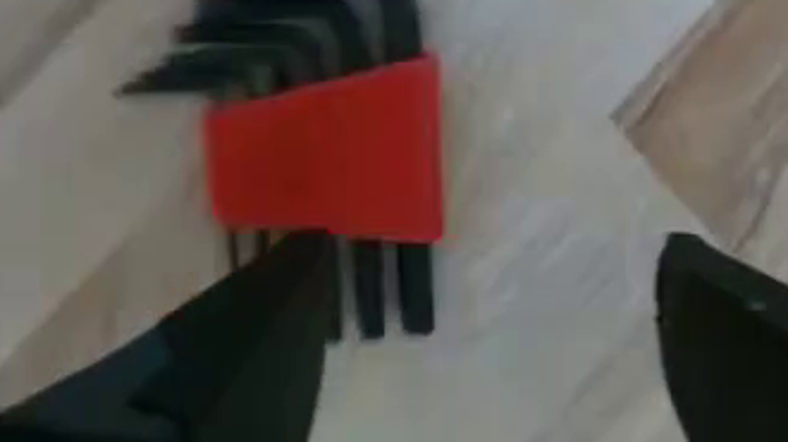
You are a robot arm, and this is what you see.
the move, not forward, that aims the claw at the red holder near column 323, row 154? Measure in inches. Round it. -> 1 inch left and 1 inch up.
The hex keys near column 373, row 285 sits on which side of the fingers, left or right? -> Left.
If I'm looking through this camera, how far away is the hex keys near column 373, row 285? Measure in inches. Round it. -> Approx. 5 inches.
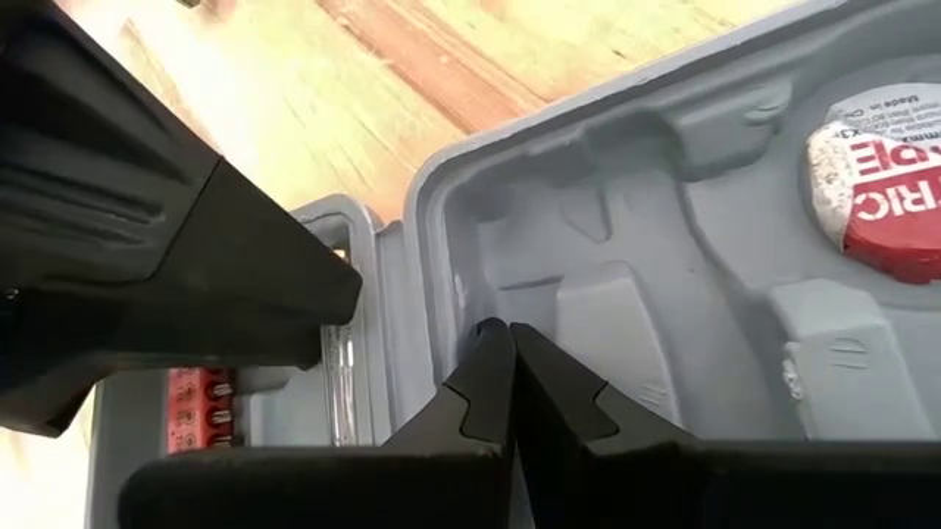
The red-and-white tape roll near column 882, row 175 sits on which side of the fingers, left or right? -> Right.
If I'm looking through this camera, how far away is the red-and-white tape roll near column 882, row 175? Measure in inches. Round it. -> Approx. 3 inches.
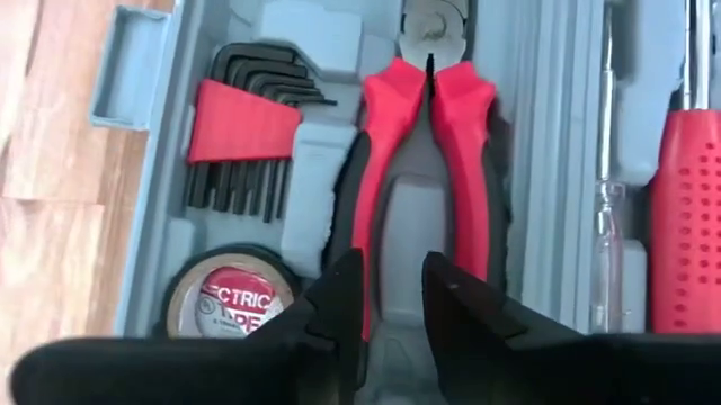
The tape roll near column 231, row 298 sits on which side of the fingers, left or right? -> Left.
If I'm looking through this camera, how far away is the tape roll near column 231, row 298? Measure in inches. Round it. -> Approx. 5 inches.
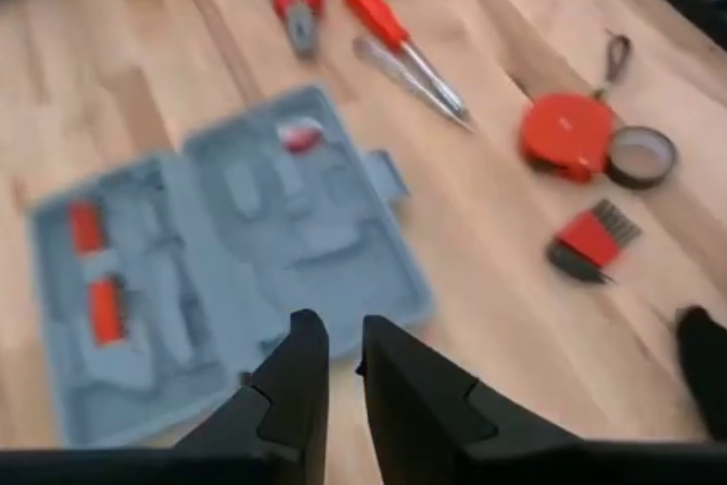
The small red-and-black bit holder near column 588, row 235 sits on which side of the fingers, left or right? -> Right.
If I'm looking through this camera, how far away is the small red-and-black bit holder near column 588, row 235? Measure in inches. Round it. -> Approx. 13 inches.
